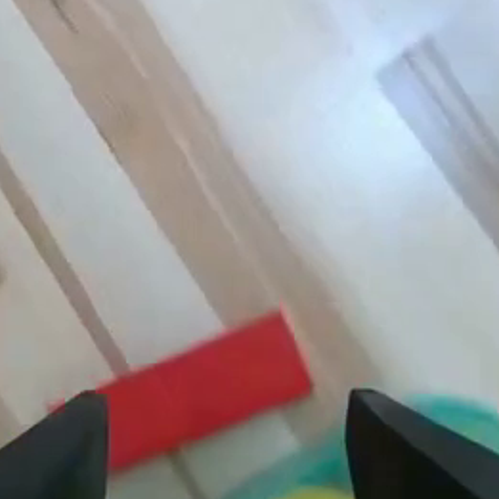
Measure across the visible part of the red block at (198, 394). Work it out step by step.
Physical span ≈ 2.9 cm
Edges: (182, 353), (214, 433)
Span in the image = sqrt((214 - 182)^2 + (433 - 353)^2) = 86 px
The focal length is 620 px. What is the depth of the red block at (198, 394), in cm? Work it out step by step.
Distance = focal length * physical span / span in the image = 620 * 2.9 / 86 = 20.9 cm
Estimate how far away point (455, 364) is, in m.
0.206
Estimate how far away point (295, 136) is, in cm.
21.6
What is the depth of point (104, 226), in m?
0.230
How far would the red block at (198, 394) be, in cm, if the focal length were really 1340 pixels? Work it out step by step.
Distance = focal length * physical span / span in the image = 1340 * 2.9 / 86 = 45.2 cm
